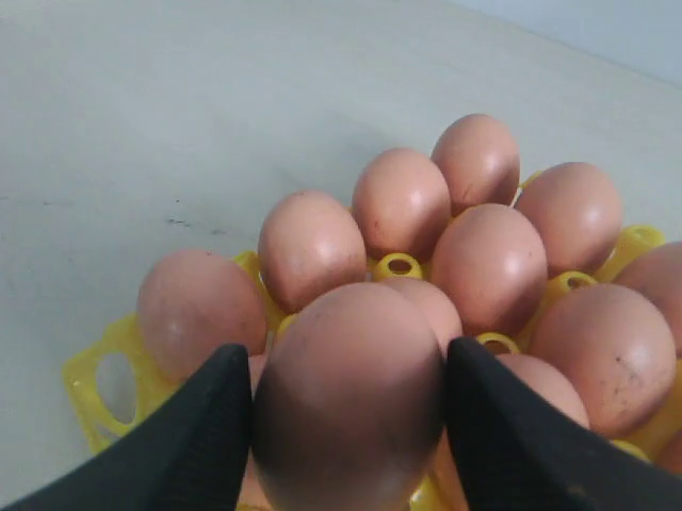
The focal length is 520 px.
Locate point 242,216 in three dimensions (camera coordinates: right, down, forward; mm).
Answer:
(-55, -10, 297)

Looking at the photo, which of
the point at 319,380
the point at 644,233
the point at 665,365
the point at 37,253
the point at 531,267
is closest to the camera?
the point at 319,380

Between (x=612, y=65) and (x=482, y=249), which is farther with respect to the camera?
(x=612, y=65)

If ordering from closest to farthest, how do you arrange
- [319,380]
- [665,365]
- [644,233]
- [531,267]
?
1. [319,380]
2. [665,365]
3. [531,267]
4. [644,233]

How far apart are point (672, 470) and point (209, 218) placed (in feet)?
0.771

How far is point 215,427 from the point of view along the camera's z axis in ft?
0.302

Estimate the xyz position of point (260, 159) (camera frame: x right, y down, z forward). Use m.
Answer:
(-0.050, -0.048, 0.333)

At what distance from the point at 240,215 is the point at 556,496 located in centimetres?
25.2

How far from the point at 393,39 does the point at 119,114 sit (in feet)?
0.751

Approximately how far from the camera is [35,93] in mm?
393

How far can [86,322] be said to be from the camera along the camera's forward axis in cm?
24.8

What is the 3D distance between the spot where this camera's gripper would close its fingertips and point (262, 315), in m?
0.070

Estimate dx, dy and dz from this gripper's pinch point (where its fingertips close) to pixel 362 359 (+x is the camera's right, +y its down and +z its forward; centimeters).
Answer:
(0.3, -0.9, -1.5)

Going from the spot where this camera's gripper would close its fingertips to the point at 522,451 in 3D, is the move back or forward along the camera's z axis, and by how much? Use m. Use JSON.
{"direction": "back", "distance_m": 0.045}

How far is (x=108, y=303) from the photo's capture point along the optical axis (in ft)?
0.836

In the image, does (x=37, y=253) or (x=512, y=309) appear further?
(x=37, y=253)

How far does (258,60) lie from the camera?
426 millimetres

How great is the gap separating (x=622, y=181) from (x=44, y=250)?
329 millimetres

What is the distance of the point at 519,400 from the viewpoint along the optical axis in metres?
0.088

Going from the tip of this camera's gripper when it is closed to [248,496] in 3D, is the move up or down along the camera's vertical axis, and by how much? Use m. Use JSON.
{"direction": "down", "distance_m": 0.034}

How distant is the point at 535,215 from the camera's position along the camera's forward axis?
0.208 metres

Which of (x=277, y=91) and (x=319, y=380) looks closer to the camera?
(x=319, y=380)

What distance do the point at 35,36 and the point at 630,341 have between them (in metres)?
0.505

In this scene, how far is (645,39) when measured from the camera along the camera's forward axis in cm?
39.4

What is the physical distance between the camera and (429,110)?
1.222 feet

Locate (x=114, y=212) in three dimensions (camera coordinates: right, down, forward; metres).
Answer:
(-0.128, -0.013, 0.300)

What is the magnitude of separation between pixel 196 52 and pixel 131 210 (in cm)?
19.2
